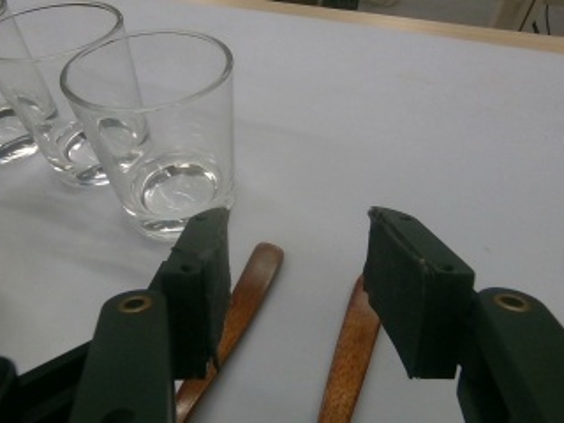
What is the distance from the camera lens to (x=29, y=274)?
0.624 ft

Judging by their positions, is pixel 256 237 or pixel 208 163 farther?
pixel 256 237

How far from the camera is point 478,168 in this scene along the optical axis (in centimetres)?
24.9

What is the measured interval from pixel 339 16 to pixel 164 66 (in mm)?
333

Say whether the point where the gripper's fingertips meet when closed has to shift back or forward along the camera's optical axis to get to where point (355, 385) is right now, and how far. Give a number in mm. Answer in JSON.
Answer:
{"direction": "forward", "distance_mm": 41}

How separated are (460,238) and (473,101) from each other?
144mm

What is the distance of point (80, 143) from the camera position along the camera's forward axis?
0.684 feet

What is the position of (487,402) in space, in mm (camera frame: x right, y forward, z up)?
(35, 66, -32)

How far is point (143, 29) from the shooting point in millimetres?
388

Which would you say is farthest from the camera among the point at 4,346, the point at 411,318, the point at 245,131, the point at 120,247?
the point at 245,131

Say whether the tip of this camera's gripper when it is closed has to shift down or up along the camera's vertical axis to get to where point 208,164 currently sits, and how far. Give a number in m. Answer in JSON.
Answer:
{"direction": "up", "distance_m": 0.028}

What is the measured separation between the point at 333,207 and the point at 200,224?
0.460 ft

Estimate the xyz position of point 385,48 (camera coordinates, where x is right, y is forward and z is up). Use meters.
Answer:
(0.095, 0.357, 0.151)

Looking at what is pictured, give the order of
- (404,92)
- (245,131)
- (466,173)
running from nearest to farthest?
(466,173) < (245,131) < (404,92)

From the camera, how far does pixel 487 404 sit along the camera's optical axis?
6.6 cm

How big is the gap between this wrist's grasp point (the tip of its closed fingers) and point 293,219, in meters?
0.104

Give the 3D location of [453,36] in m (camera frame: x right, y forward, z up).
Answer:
(0.186, 0.423, 0.191)

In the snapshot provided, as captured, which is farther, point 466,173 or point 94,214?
point 466,173

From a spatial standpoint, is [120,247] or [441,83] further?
[441,83]

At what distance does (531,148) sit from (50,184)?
0.315 m

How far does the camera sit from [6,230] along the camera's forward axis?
0.209 m

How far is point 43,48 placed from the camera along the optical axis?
0.218m

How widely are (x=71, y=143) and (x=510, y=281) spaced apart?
0.793ft

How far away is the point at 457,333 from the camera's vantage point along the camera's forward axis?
7.5 centimetres

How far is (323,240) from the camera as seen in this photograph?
207 millimetres

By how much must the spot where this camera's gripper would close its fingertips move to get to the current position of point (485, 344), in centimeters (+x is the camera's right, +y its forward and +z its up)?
(3.0, -4.8, -1.5)

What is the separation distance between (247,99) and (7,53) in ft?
0.516
